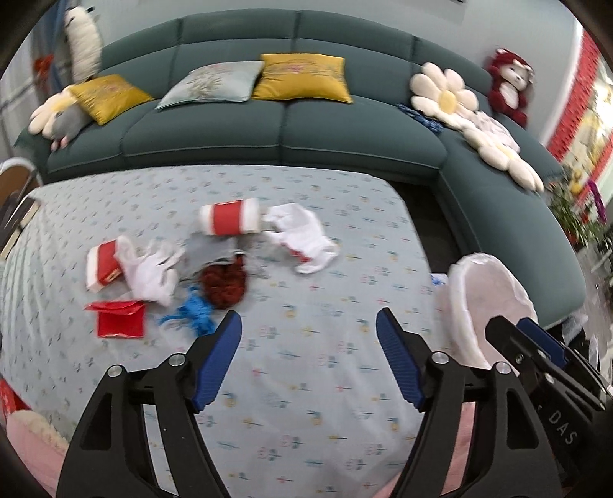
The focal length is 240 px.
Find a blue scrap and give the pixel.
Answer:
(194, 312)

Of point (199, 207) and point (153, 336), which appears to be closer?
point (153, 336)

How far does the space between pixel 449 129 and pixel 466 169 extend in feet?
1.313

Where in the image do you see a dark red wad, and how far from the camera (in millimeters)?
(223, 284), 278 millimeters

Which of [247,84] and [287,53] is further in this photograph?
[287,53]

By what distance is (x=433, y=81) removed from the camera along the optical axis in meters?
0.967

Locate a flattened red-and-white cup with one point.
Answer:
(102, 268)

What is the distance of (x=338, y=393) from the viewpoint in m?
0.232

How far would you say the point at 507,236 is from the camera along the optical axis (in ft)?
1.748

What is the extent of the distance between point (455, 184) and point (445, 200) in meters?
0.102

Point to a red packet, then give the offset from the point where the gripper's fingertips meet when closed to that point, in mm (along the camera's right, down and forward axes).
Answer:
[120, 319], offset (-253, 61, 105)

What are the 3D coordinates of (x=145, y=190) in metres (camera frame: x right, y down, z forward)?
(-0.337, -0.121, 0.397)

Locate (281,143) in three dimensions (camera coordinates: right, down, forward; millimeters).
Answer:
(-94, -381, 790)

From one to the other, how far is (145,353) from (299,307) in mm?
213

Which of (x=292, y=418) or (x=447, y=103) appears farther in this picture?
(x=447, y=103)

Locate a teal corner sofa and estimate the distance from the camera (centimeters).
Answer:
(282, 126), 77.1 centimeters

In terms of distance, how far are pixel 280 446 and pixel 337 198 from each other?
0.402 m

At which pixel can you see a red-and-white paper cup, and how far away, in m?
(230, 216), 0.323 m

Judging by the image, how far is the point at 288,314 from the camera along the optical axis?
0.288 m

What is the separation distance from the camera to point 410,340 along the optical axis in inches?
3.35

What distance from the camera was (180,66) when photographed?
2.931ft

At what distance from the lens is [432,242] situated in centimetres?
101.3

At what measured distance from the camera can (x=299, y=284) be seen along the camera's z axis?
0.315 metres
